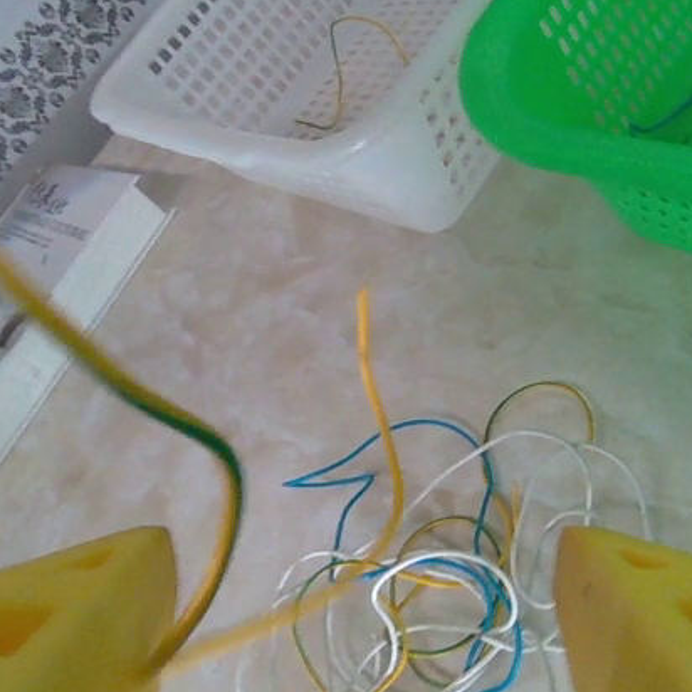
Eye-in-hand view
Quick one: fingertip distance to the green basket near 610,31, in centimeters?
25.3 centimeters
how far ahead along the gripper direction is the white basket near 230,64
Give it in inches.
15.8 inches
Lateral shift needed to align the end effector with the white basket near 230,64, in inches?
left 3.4 inches
